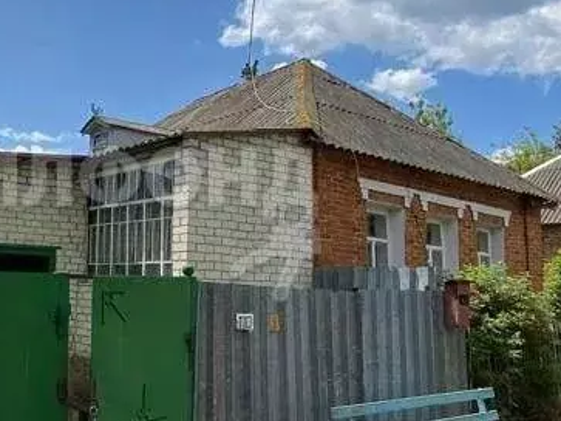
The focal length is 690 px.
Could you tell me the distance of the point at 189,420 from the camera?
4.97m

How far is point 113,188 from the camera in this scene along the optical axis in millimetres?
10118

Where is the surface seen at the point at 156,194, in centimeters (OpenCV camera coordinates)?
(-174, -23, 941)

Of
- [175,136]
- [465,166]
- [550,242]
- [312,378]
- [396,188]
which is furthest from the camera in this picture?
[550,242]

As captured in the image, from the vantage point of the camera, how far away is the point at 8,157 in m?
9.28

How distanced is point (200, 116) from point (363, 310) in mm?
6715

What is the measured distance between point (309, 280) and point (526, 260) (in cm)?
735

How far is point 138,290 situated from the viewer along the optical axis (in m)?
4.62

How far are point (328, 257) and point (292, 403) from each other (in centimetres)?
503

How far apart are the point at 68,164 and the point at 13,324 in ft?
21.6

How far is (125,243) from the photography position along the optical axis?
9.82m

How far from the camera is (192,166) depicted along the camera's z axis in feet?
29.3

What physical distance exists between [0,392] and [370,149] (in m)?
8.61

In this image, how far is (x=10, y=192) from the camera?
31.3 ft

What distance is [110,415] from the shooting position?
437 cm

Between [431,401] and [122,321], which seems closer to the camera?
[122,321]

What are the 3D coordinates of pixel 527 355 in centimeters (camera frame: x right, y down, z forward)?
(307, 190, 1007)

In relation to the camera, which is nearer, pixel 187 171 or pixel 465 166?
pixel 187 171

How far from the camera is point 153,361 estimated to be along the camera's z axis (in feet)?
15.5

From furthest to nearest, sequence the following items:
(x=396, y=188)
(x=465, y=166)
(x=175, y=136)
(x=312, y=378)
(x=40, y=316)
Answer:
(x=465, y=166) > (x=396, y=188) > (x=175, y=136) > (x=312, y=378) > (x=40, y=316)

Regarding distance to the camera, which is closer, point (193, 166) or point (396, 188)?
point (193, 166)

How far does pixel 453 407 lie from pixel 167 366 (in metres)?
4.06

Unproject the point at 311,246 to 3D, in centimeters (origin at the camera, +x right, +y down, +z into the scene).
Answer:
(36, 53, 1044)
